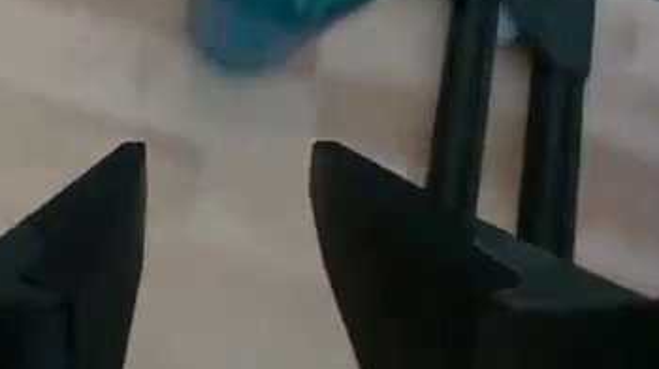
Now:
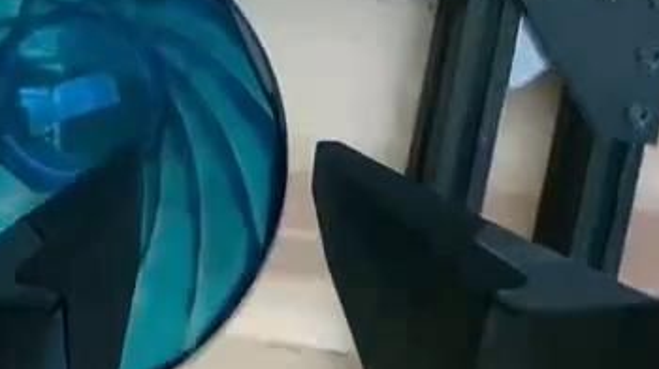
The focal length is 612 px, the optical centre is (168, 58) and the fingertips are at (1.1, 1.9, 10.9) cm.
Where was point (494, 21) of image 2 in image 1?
[485, 3]
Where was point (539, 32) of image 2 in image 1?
[512, 9]
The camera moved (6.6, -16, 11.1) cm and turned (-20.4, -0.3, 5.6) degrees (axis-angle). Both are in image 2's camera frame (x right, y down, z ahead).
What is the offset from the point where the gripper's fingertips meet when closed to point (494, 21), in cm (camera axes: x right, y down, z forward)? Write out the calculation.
In image 1: (485, 3)
Lens distortion: small
Corrected for the turn = (485, 3) rotated by (20.4, 0.3, -5.6) degrees = (507, -271)
Shift in y = -271 − 21 = -292 px
Pixels from centre = -271 − 58 = -329 px
Depth = (focal length × move down − pixels from centre × move ahead) / shift = (612 × (-16) − (-329) × 11.1) / (-292) = (-9792 − (-3651.9)) / (-292) = -6140.1 / (-292) = 21.0 cm
Right of the camera = (x − centre x) × depth / focal length = (494 − 168) × 21.0 / 612 = 11.2 cm
Down from the camera = (y − centre y) × depth / focal length = (21 − 58) × 21.0 / 612 = -1.3 cm
From the fingertips = (right, down, depth) − fingertips = (11.2, -1.3, 21.0) − (1.1, 1.9, 10.9) = (10.1, -3.2, 10.1) cm
If I closed now, would that point be between the fingertips? no
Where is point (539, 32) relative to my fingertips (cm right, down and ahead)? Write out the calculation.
In image 1: (512, 9)
Lens distortion: small
Corrected for the turn = (512, 9) rotated by (20.4, 0.3, -5.6) degrees = (536, -267)
Shift in y = -267 − 32 = -299 px
Pixels from centre = -267 − 58 = -325 px
Depth = (focal length × move down − pixels from centre × move ahead) / shift = (612 × (-16) − (-325) × 11.1) / (-299) = (-9792 − (-3607.5)) / (-299) = -6184.5 / (-299) = 20.7 cm
Right of the camera ≈ 12.7 cm
Down from the camera ≈ -0.9 cm
From the fingertips = (right, down, depth) − fingertips = (12.7, -0.9, 20.7) − (1.1, 1.9, 10.9) = (11.6, -2.8, 9.8) cm
If I closed now, would that point be between the fingertips? no
